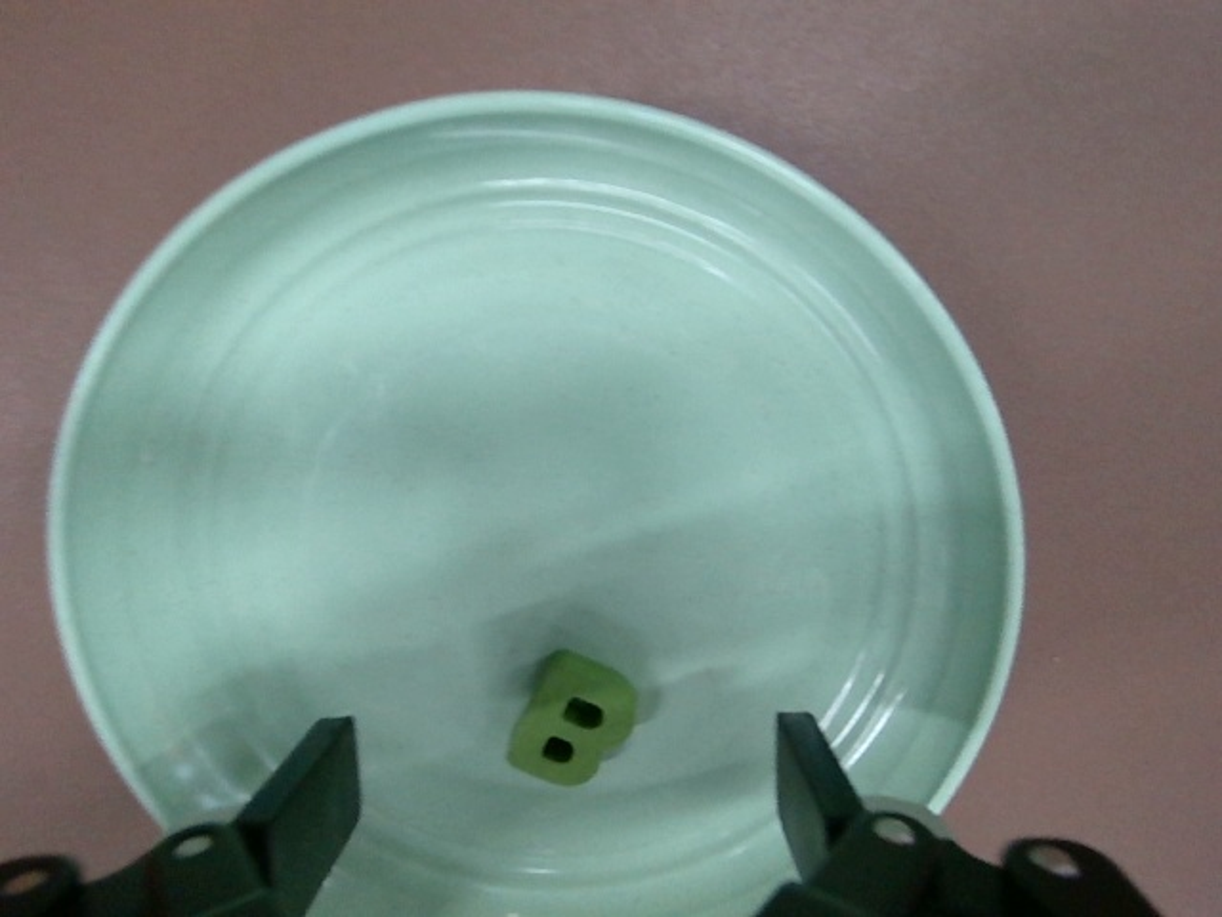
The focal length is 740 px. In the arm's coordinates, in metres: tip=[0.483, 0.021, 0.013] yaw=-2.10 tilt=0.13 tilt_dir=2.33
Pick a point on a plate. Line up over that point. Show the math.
Plate: at (503, 381)
Going straight down, the gripper lands at: (569, 709)
Gap right in the picture ≈ -0.014 m
Gap up in the picture ≈ 0.075 m
Picture right, in the arm's axes = (cos(yaw), sin(yaw)) = (cos(-2.10), sin(-2.10)) = (-0.505, -0.863)
Picture up, in the arm's axes = (-sin(yaw), cos(yaw)) = (0.863, -0.505)
Move = gap right * picture right + gap up * picture up = -0.014 * (-0.505, -0.863) + 0.075 * (0.863, -0.505) = (0.072, -0.026) m
Goal = tip + move = (0.483, 0.021) + (0.072, -0.026) = (0.555, -0.005) m
Distance to move = sqrt(0.072^2 + (-0.026)^2) = 0.077 m
Lined up to begin with (within 0.02 m)? 0.077 >= 0.02, so no
